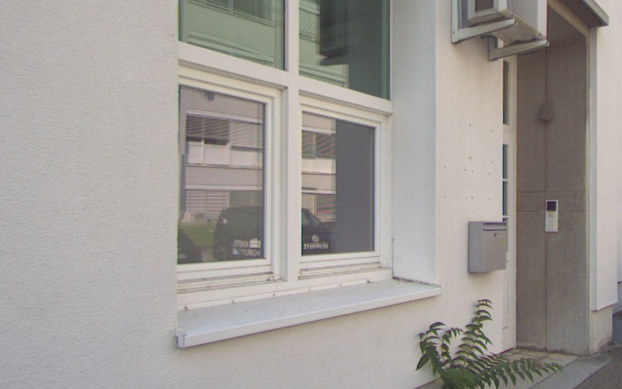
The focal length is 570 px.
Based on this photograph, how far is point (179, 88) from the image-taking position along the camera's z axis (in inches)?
91.6

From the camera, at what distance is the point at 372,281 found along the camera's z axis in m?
3.59

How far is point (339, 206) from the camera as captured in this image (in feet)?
12.9

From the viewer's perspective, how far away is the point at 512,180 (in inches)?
244

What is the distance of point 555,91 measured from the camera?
5.94 meters

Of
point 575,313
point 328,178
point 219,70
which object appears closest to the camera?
point 219,70

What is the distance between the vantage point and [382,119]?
367 centimetres

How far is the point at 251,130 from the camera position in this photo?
2.84 meters

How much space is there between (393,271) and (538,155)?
3298 mm

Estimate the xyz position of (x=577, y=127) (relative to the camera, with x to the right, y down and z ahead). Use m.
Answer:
(2.83, -0.69, 5.77)

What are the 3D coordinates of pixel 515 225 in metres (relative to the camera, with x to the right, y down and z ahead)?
(2.29, 0.33, 6.17)

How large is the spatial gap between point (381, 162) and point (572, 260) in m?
3.28

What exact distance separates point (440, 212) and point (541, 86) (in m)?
3.30

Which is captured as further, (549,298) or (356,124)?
(549,298)

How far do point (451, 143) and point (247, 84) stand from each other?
4.55 feet

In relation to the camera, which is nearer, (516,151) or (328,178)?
(328,178)

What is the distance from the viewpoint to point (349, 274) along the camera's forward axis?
11.0 feet

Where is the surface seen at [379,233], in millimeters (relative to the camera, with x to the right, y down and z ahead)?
(439, 243, 3643)

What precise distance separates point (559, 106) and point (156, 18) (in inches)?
194

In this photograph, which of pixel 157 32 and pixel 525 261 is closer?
pixel 157 32

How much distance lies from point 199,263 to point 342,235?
1.41 meters

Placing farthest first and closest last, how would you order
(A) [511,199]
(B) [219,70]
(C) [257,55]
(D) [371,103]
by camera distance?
(A) [511,199] → (D) [371,103] → (C) [257,55] → (B) [219,70]

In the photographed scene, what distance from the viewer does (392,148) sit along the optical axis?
3.62m
